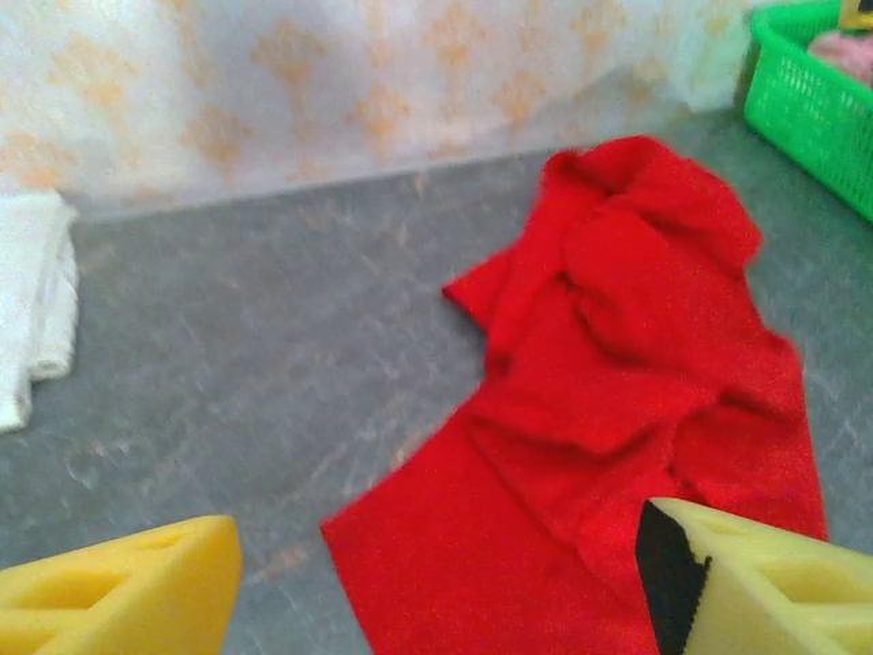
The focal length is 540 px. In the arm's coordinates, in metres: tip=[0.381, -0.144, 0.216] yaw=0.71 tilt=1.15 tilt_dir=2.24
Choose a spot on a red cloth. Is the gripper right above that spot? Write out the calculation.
Red cloth: pixel (641, 382)
Where the gripper would land: below the picture
Gap right in the picture ≈ 0.138 m
Gap up in the picture ≈ 0.149 m
Picture right, in the arm's axes = (cos(yaw), sin(yaw)) = (cos(0.71), sin(0.71)) = (0.758, 0.652)
Picture up, in the arm's axes = (-sin(yaw), cos(yaw)) = (-0.652, 0.758)
Move = gap right × picture right + gap up × picture up = 0.138 × (0.758, 0.652) + 0.149 × (-0.652, 0.758) = (0.007, 0.203) m
Target = tip + move = (0.381, -0.144) + (0.007, 0.203) = (0.388, 0.059) m
Distance to move = √(0.007² + 0.203²) = 0.203 m
Lined up (within 0.02 m)? 0.203 ≥ 0.02, so no
